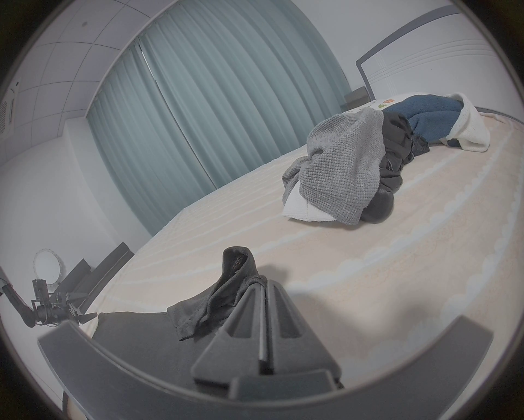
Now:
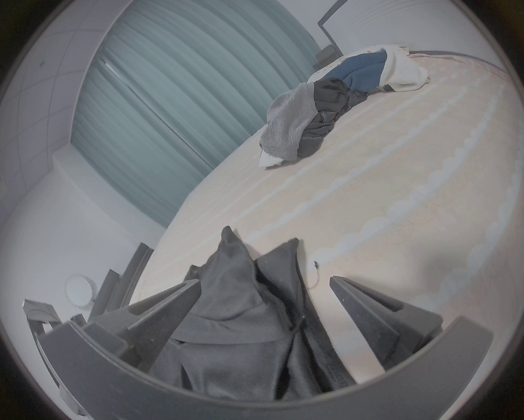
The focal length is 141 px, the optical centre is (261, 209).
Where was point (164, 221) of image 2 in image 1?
[152, 228]
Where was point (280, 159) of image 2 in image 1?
[330, 217]
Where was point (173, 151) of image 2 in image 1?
[180, 159]
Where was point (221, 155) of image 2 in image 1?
[228, 177]
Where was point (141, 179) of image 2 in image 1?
[141, 178]
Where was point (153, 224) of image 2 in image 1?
[140, 228]
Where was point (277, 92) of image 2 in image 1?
[301, 125]
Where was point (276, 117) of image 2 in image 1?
[340, 143]
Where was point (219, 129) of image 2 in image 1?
[233, 149]
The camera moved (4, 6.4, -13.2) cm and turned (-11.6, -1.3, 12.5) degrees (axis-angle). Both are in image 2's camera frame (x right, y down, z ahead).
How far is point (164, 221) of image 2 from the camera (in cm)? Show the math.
Match in image 1: (152, 228)
Lens distortion: too large to triangulate
Depth by eye ~ 215.8 cm
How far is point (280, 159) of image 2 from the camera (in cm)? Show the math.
Match in image 1: (330, 217)
Lens distortion: small
Corrected for the turn = (330, 217) rotated by (11.6, 1.3, -12.5) degrees = (332, 172)
Shift in x = 332 - 280 = 52 px
Pixels from centre = 332 - 261 = 71 px
Depth = (focal length * move right - pixels from centre * move ahead) / shift = (141 * 4 - 71 * (-13.2)) / 52 = (564 - (-937.2)) / 52 = 1501.2 / 52 = 28.9 cm
